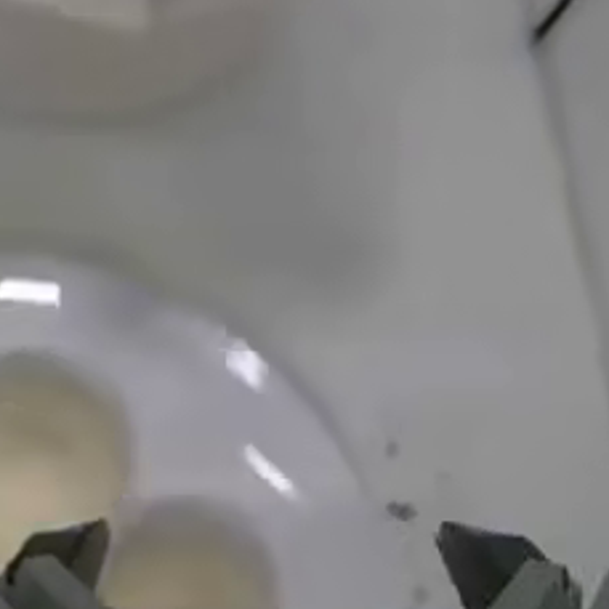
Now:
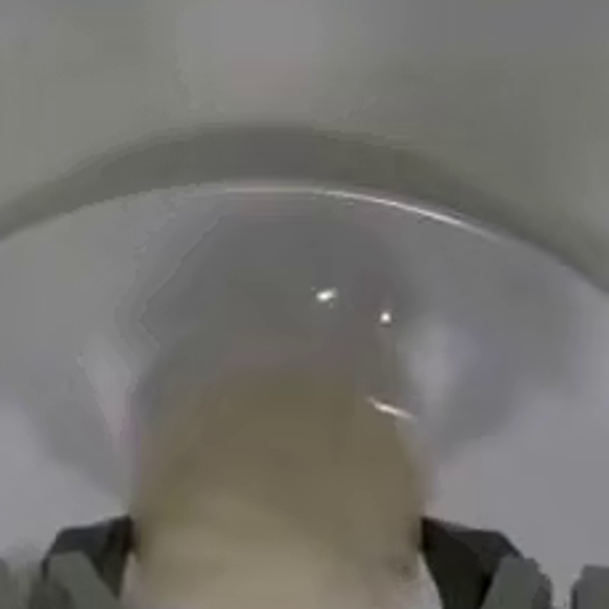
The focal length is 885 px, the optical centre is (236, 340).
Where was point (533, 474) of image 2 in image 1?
[199, 492]
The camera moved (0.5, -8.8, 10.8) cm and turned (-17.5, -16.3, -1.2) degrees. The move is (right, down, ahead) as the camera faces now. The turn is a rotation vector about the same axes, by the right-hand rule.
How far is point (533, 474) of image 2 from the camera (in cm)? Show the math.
Match in image 1: (199, 492)
Lens distortion: small
Without the rotation = (199, 492) rotated by (17.5, 16.3, 1.2) degrees = (456, 220)
Parallax in y = 220 − 474 = -254 px
Pixels from centre = 220 − 340 = -120 px
Depth = (focal length × move down − pixels from centre × move ahead) / parallax = (885 × (-8.8) − (-120) × 10.8) / (-254) = (-7788 − (-1296)) / (-254) = -6492 / (-254) = 25.6 cm
